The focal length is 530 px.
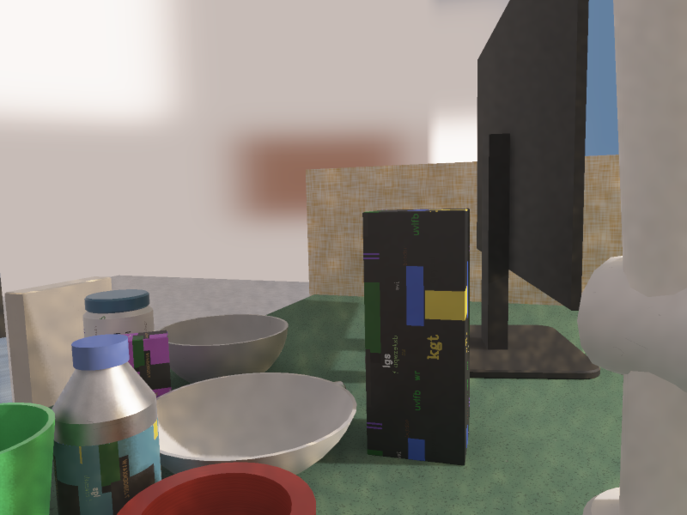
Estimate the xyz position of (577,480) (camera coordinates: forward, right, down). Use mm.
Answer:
(377, 168, 160)

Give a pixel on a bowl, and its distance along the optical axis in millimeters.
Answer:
(252, 421), 468 millimeters

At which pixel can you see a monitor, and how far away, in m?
[531,184], 0.544 m

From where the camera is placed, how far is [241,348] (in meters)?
0.54

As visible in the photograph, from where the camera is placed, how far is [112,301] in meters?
0.54

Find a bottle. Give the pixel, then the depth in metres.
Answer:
(104, 430), 0.286 metres

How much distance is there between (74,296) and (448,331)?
1713 millimetres

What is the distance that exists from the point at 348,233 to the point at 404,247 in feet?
2.37

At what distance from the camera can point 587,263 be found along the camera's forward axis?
0.95 meters

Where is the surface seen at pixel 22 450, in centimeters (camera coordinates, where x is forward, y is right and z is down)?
(24.3, -14.8, 8.9)

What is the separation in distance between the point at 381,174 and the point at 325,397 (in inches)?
27.06

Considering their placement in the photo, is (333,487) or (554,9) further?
(554,9)

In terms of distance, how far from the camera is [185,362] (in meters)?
0.54

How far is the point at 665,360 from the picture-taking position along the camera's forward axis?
234mm

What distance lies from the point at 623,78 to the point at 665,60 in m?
0.02

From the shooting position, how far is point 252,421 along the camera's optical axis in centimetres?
46.8

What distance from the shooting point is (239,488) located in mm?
305

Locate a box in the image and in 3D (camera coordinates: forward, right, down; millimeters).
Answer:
(417, 333), at (399, 56, 58)

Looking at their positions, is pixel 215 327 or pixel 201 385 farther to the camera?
pixel 215 327

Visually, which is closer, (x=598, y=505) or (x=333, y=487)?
(x=598, y=505)

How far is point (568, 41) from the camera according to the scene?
417 mm
